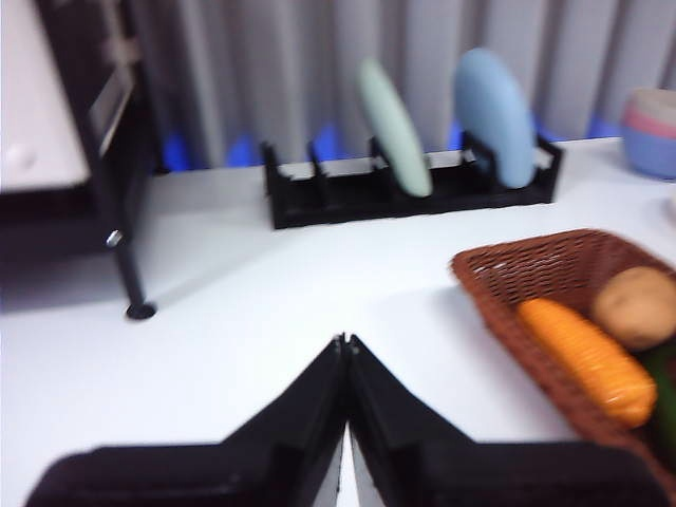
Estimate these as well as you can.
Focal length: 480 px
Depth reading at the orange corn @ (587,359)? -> 340 mm
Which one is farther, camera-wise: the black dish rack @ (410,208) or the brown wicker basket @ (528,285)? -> the black dish rack
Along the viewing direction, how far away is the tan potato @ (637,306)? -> 376 mm
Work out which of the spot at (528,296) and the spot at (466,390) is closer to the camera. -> the spot at (466,390)
